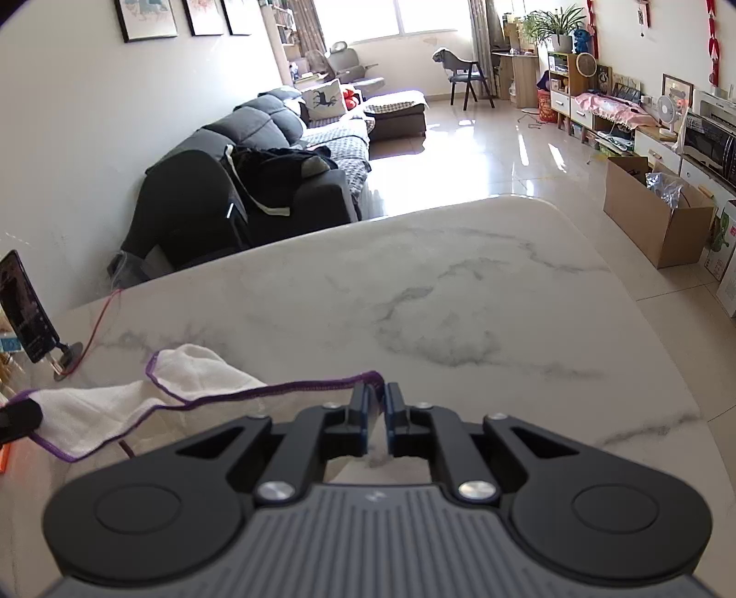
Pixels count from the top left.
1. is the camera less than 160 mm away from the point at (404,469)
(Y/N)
N.
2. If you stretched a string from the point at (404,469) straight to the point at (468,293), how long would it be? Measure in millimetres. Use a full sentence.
As the crow flies, the point at (404,469) to the point at (468,293) is 170 mm.
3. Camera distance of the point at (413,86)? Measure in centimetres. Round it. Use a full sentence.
The distance between the lens and the point at (413,86) is 388 cm.
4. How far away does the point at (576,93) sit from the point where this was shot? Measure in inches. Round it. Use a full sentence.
In camera coordinates, the point at (576,93) has a depth of 84 in.
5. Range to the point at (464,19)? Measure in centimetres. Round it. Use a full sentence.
The camera is separated from the point at (464,19) by 324 cm.
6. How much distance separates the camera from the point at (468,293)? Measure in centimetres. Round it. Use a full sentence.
The point at (468,293) appears at a camera distance of 31 cm.
